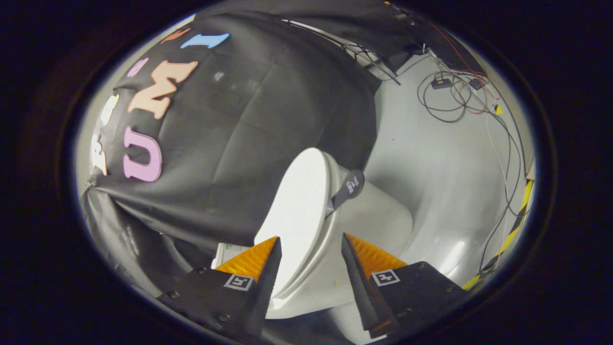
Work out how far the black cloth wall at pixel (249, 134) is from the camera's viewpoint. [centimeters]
Close to 59.2 centimeters.

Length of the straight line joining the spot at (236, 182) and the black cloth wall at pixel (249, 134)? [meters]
0.250 meters or so.

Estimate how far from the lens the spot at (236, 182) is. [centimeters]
Close to 64.8 centimeters.

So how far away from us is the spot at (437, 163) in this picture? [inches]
Its depth is about 14.9 inches.

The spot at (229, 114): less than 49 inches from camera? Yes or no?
Yes.

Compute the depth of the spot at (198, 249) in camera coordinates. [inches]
Its depth is about 22.1 inches.

